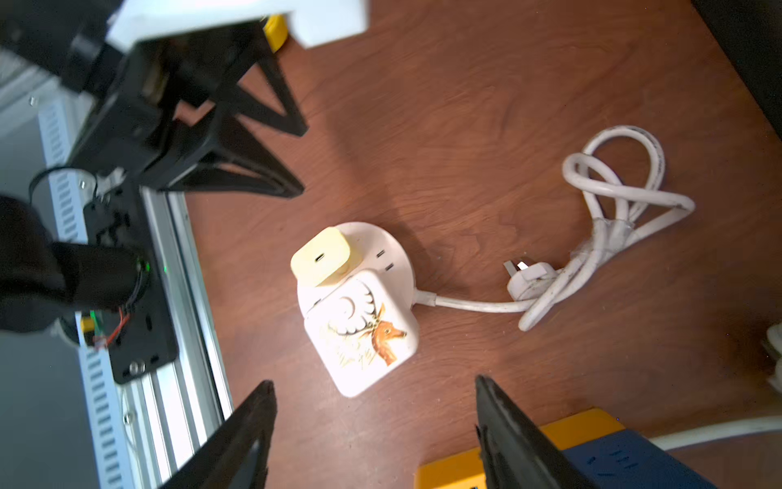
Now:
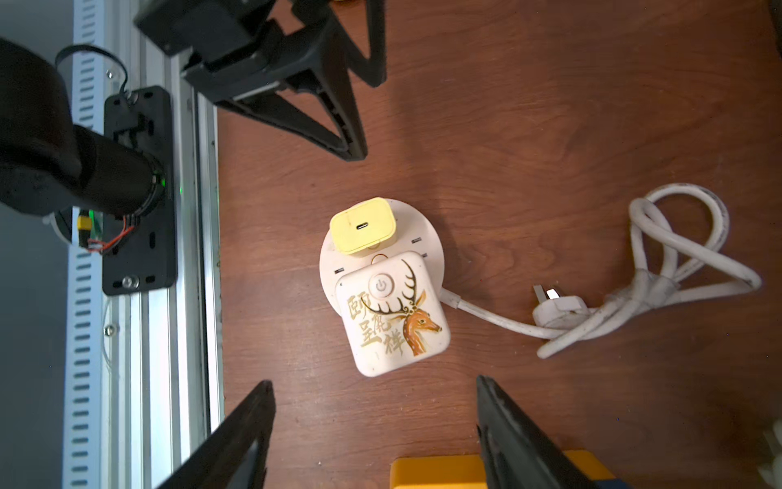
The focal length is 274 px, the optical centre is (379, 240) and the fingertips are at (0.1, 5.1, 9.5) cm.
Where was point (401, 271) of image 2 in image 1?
[358, 290]
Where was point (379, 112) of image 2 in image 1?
[324, 146]
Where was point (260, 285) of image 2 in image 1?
[255, 335]
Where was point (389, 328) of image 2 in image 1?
[359, 346]
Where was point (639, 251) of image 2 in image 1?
[592, 201]
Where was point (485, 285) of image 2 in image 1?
[459, 276]
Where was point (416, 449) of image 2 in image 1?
[433, 452]
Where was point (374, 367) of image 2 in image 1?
[354, 386]
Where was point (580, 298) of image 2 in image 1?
[546, 263]
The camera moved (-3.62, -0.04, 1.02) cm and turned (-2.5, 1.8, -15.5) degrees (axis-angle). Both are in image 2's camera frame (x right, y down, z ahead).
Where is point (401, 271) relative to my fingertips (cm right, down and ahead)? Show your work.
Same point in image 1: (358, 290)
Lens distortion: small
With the camera's turn undone = (358, 290) rotated by (2.5, -1.8, 15.5) degrees = (339, 269)
Shift in x = 339 - 401 = -62 px
Pixels from centre = 339 - 379 = -40 px
Depth = (focal length × move right - pixels from centre × move ahead) / shift = (274 × (-3.62) - (-40) × 1.02) / (-62) = (-991.88 - (-40.8)) / (-62) = -951.08 / (-62) = 15.3 cm
Right of the camera = (x - centre x) × depth / focal length = (401 - 379) × 15.3 / 274 = 1.2 cm
Down from the camera = (y - centre y) × depth / focal length = (271 - 240) × 15.3 / 274 = 1.7 cm
From the fingertips = (right, down, depth) - fingertips = (1.2, 1.7, 15.3) - (0.1, 5.1, 9.5) = (1.1, -3.4, 5.8) cm
Between the fingers? no
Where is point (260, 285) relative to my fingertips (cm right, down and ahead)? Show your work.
Same point in image 1: (255, 335)
Lens distortion: small
With the camera's turn undone = (255, 335) rotated by (2.5, -1.8, 15.5) degrees = (227, 286)
Shift in x = 227 - 260 = -33 px
Pixels from centre = 227 - 379 = -152 px
Depth = (focal length × move right - pixels from centre × move ahead) / shift = (274 × (-3.62) - (-152) × 1.02) / (-33) = (-991.88 - (-155.04)) / (-33) = -836.84 / (-33) = 25.4 cm
Right of the camera ≈ -11.0 cm
Down from the camera ≈ 3.8 cm
From the fingertips = (right, down, depth) - fingertips = (-11.0, 3.8, 25.4) - (0.1, 5.1, 9.5) = (-11.1, -1.3, 15.9) cm
Between the fingers? no
